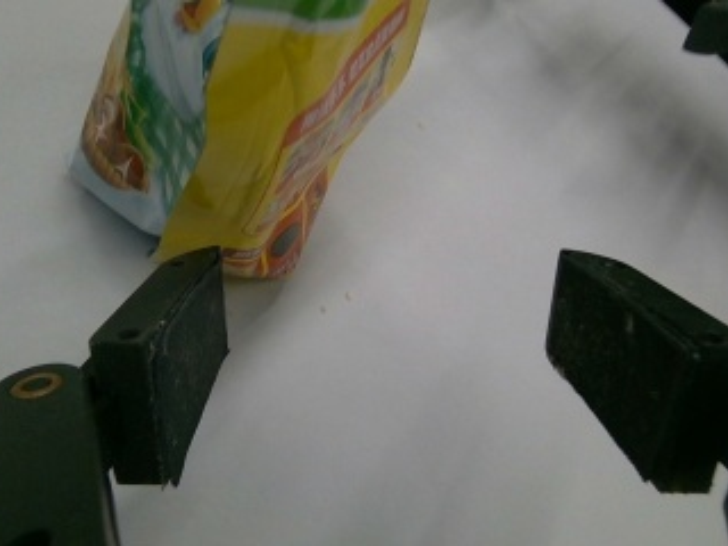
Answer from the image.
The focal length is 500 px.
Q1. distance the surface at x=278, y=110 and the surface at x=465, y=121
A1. The real-world distance between the surface at x=278, y=110 and the surface at x=465, y=121 is approximately 20.2 centimetres.

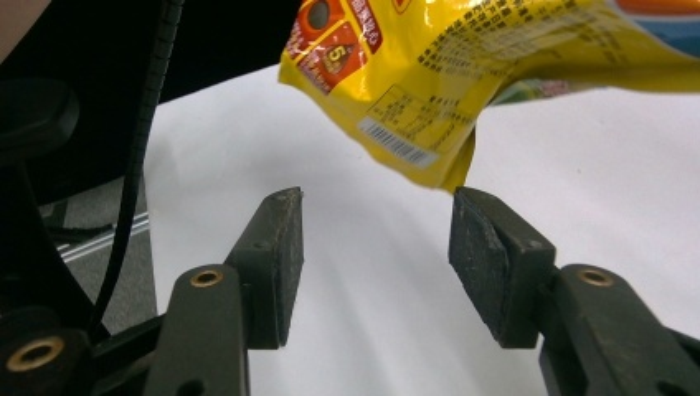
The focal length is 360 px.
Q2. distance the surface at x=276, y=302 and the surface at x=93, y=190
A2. The real-world distance between the surface at x=276, y=302 and the surface at x=93, y=190 is approximately 150.8 centimetres.

